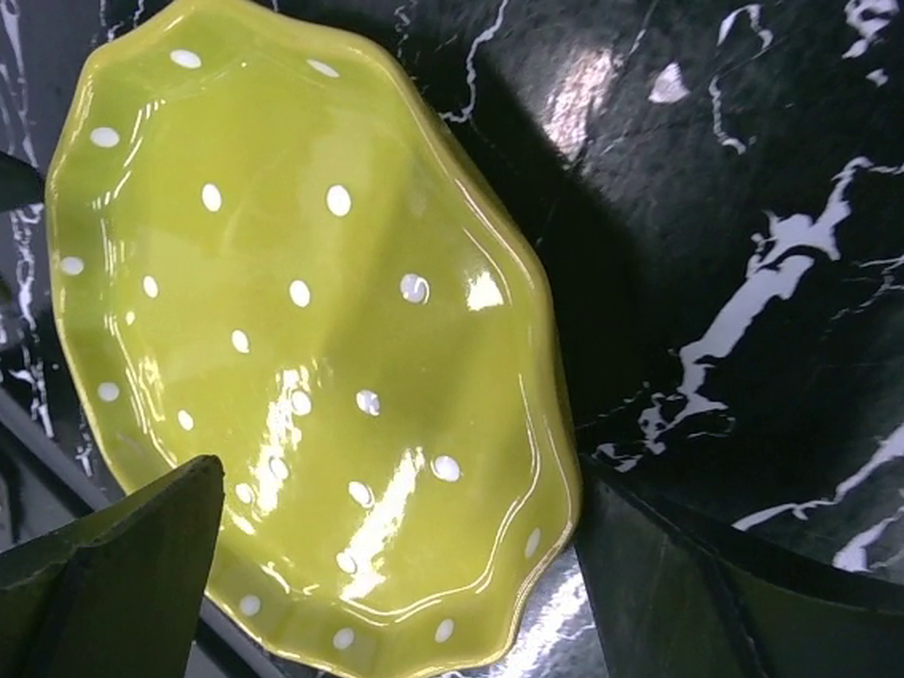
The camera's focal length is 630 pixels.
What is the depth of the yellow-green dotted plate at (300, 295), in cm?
15.9
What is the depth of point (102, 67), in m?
0.16
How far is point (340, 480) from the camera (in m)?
0.19
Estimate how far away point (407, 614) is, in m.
0.19
